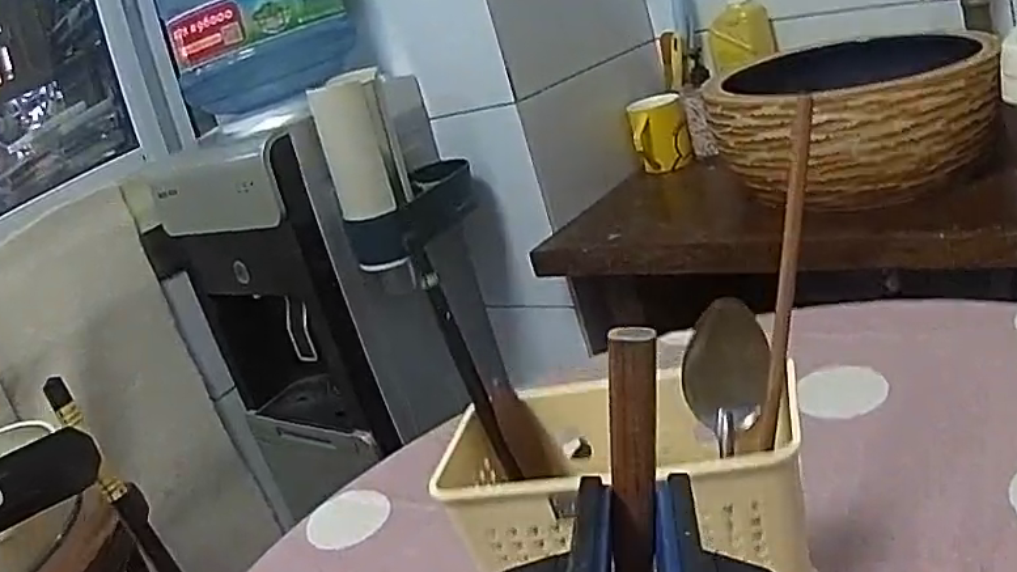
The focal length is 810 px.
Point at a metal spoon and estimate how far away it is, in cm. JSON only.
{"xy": [728, 351], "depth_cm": 32.3}
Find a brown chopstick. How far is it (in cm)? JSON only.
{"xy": [632, 351], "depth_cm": 12.2}
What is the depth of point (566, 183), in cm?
111.5
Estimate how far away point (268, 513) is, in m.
1.22
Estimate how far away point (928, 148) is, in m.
0.81
